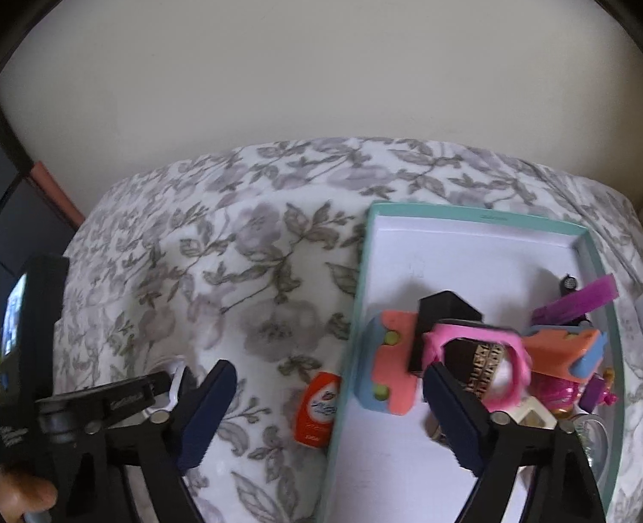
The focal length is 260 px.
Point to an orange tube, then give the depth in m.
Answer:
(318, 410), 0.146 m

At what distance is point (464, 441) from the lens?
6.0 cm

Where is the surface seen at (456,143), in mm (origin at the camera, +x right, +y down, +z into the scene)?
(180, -165, 299)

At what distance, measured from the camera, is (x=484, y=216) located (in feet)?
0.65

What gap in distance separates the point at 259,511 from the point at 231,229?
0.927 feet

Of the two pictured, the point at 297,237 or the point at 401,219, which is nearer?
the point at 401,219

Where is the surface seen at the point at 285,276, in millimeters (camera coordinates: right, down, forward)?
(-33, 13, 236)

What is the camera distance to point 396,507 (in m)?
0.11

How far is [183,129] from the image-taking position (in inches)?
17.19

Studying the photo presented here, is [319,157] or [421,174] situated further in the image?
[319,157]

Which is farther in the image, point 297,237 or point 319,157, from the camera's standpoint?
point 319,157

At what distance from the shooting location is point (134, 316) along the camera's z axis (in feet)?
0.85

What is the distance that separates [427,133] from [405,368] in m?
0.32

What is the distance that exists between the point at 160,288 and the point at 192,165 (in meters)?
0.29

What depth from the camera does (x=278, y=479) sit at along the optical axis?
13.7 cm

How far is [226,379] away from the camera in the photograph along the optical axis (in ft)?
0.31

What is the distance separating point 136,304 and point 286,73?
37.5 centimetres

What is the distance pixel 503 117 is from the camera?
9.98 inches
